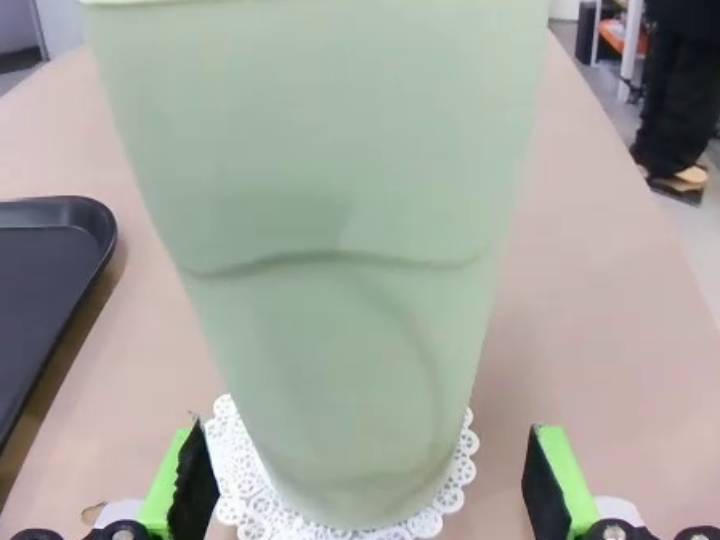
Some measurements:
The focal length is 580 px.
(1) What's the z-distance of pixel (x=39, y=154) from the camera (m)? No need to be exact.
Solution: Around 0.40 meters.
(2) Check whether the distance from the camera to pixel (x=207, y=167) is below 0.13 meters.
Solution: Yep.
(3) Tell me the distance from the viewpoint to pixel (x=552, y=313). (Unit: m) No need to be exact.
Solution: Around 0.24 meters.
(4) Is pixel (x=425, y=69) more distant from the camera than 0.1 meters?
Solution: Nope.
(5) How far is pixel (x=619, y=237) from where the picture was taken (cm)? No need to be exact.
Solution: Around 27 centimeters.
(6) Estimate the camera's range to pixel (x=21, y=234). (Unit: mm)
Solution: Around 300 millimeters.
